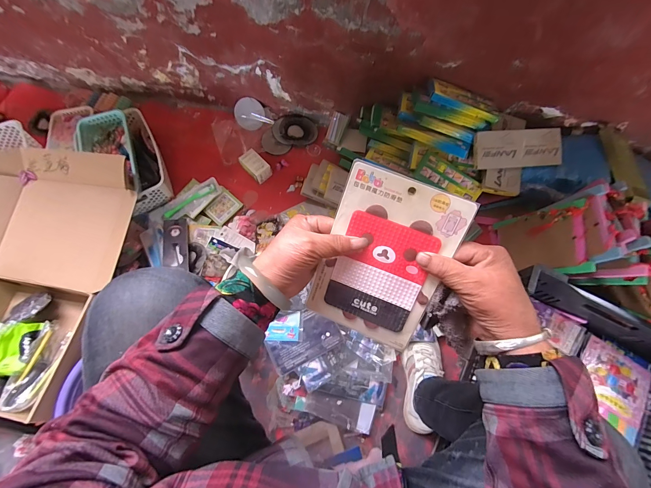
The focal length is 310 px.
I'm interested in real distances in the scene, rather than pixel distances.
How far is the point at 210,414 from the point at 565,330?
2.598ft

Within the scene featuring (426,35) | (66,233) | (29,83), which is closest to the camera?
(426,35)

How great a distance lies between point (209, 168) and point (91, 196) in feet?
1.00

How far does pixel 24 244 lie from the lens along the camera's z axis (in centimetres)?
79.8

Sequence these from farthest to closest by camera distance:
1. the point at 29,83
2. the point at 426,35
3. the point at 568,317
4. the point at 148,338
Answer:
the point at 29,83
the point at 568,317
the point at 426,35
the point at 148,338

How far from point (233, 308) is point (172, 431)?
112 millimetres

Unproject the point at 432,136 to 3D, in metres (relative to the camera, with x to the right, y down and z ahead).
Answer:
(0.266, -0.266, 0.762)

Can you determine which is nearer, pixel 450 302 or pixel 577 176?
pixel 450 302

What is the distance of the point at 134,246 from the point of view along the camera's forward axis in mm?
808

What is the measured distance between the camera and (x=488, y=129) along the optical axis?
2.560 ft

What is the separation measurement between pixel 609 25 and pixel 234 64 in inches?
31.80

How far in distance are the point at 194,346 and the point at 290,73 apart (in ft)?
2.50

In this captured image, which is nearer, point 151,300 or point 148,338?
point 148,338

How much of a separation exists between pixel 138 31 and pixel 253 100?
12.08 inches

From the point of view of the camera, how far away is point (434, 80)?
28.54 inches

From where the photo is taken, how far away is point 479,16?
1.942 feet

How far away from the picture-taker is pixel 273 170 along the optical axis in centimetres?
91.6

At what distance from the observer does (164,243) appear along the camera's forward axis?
783mm

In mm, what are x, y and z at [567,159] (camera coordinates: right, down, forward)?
(608, -211, 772)

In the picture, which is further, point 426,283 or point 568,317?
point 568,317

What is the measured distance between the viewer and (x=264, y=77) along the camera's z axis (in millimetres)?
835

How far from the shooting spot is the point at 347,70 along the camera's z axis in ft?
2.54

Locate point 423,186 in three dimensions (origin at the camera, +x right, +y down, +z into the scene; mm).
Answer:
(93, -54, 289)
